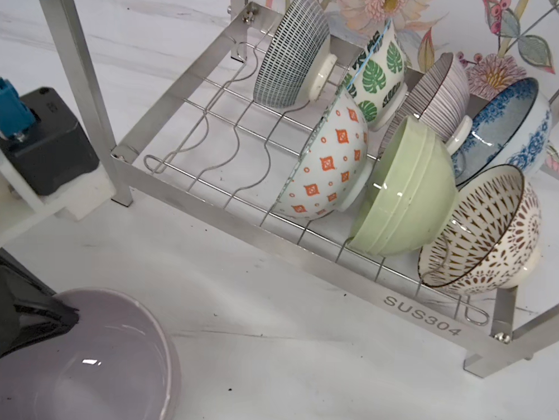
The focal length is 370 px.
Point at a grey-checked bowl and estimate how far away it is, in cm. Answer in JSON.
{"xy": [289, 53], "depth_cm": 36.0}
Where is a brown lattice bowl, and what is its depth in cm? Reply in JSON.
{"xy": [486, 227], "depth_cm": 34.4}
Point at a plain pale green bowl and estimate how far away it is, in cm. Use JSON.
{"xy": [405, 186], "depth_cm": 27.4}
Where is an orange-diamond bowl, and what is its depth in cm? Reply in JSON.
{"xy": [327, 162], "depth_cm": 28.7}
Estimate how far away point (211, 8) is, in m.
0.565
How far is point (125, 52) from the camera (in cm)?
49.2
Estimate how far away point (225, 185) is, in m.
0.413
